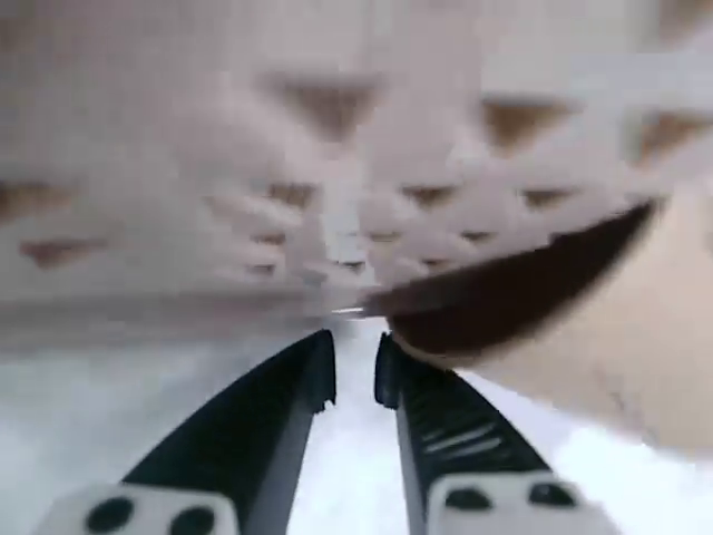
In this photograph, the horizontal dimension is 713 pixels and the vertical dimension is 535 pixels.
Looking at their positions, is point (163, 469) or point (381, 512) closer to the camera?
point (163, 469)

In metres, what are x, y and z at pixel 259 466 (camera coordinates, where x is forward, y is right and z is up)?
(0.085, -0.019, -0.033)

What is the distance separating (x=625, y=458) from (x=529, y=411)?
0.04 meters

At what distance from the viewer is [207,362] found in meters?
0.13

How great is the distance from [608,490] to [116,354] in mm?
155

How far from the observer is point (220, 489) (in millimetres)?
79

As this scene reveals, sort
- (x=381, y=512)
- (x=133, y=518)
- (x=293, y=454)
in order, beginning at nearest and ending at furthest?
(x=133, y=518), (x=293, y=454), (x=381, y=512)

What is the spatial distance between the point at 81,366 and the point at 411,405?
0.257 feet

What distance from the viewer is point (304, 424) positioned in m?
0.11

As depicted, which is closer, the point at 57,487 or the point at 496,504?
the point at 496,504

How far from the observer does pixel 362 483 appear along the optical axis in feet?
0.45

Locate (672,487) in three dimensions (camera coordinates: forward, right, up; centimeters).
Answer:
(17.2, 10.4, -7.5)

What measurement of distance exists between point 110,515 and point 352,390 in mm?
74

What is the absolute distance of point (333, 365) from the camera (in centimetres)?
12.8

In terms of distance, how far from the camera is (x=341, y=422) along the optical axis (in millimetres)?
137

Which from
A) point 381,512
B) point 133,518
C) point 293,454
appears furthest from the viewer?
point 381,512

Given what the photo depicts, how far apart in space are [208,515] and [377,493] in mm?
76

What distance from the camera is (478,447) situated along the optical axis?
0.291 feet

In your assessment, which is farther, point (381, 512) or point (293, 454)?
point (381, 512)

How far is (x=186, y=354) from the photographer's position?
0.13 m

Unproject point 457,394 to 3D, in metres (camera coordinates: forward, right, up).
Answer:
(0.104, 0.018, -0.026)

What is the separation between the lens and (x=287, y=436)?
9.7cm

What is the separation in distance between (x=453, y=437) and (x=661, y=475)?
0.12 meters
